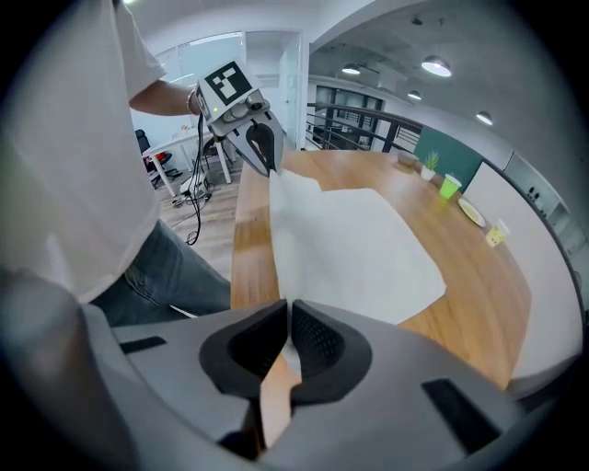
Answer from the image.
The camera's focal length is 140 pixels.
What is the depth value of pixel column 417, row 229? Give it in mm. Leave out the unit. 266
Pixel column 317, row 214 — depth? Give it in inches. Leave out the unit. 11.6
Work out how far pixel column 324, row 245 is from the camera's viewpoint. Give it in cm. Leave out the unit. 24.3
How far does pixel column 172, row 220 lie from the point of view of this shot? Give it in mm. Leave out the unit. 1342
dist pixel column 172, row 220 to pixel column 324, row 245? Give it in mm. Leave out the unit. 1859
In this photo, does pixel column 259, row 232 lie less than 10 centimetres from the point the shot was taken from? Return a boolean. false
